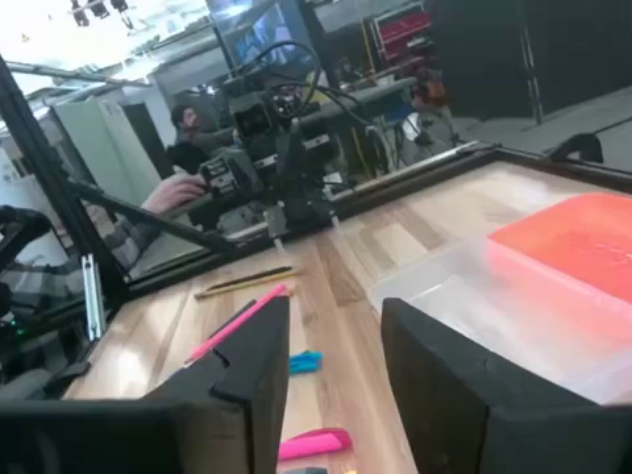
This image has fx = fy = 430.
camera range to point x=219, y=274 = 73.1cm
3D distance between point x=340, y=202 and point x=483, y=352 = 71.5cm
closer to camera (point x=545, y=104 vs point x=346, y=253) = point x=346, y=253
point x=340, y=202 camera distance = 78.7cm
farther of point x=483, y=352 and point x=3, y=173 = point x=3, y=173
estimated depth of point x=109, y=58 = 389.5cm
dist point x=346, y=253 to point x=3, y=173 = 396.8cm
